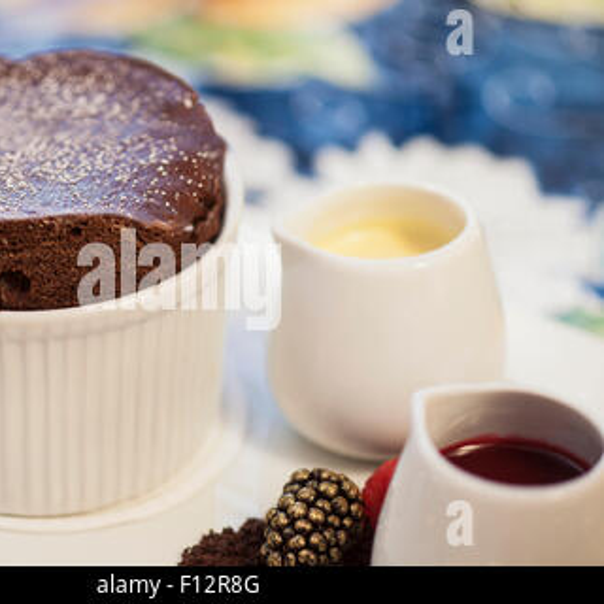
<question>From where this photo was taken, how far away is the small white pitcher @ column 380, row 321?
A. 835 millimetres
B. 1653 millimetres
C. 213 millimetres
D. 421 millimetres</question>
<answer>D. 421 millimetres</answer>
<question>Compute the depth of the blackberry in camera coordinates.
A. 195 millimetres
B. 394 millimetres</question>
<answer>B. 394 millimetres</answer>
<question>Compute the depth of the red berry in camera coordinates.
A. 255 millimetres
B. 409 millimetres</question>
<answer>B. 409 millimetres</answer>
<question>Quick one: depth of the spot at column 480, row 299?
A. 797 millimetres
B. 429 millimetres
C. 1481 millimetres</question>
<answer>B. 429 millimetres</answer>
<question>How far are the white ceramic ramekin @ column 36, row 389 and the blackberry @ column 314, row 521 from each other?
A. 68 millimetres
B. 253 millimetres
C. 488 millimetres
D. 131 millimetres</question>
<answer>A. 68 millimetres</answer>
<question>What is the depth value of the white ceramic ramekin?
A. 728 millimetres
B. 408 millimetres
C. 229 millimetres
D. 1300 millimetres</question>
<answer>B. 408 millimetres</answer>
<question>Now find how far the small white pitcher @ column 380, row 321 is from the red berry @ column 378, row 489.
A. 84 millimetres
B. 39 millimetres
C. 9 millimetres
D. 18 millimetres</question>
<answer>B. 39 millimetres</answer>
